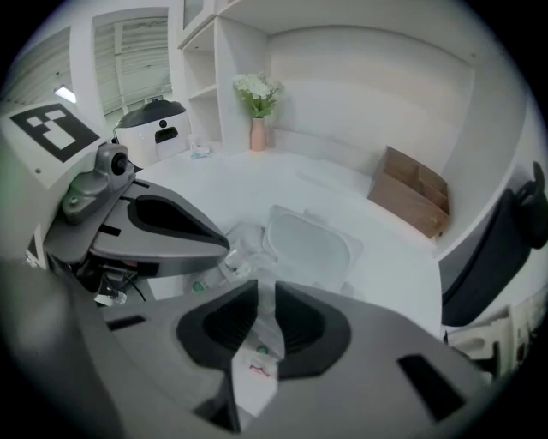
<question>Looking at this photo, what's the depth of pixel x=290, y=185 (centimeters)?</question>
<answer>31.5 centimeters</answer>
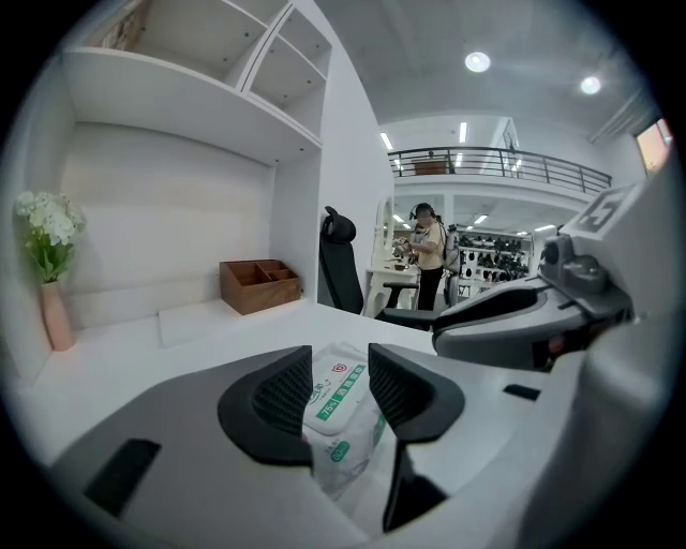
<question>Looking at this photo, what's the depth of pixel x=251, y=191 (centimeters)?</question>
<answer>50.1 centimeters</answer>
